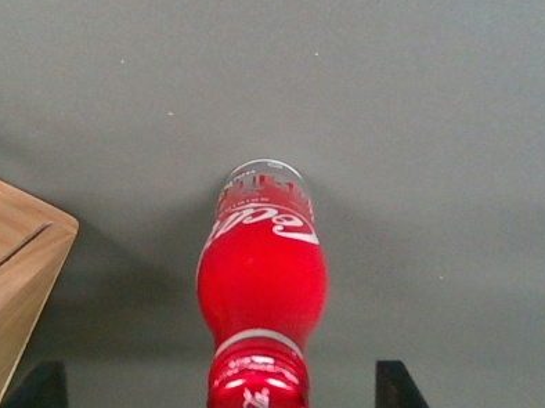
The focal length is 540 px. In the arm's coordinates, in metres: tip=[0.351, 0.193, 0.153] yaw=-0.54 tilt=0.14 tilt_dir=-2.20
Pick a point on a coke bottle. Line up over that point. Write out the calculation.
Coke bottle: pixel (262, 278)
Where the gripper would land: (215, 371)
Gap right in the picture ≈ 0.014 m
Gap up in the picture ≈ 0.015 m
Picture right, in the arm's axes = (cos(yaw), sin(yaw)) = (cos(-0.54), sin(-0.54)) = (0.858, -0.514)
Picture up, in the arm's axes = (-sin(yaw), cos(yaw)) = (0.514, 0.858)
Move = gap right × picture right + gap up × picture up = 0.014 × (0.858, -0.514) + 0.015 × (0.514, 0.858) = (0.020, 0.006) m
New position = tip + move = (0.351, 0.193) + (0.020, 0.006) = (0.371, 0.199) m
Length of the move = √(0.020² + 0.006²) = 0.021 m
Lined up to begin with (within 0.02 m)? 0.021 ≥ 0.02, so no
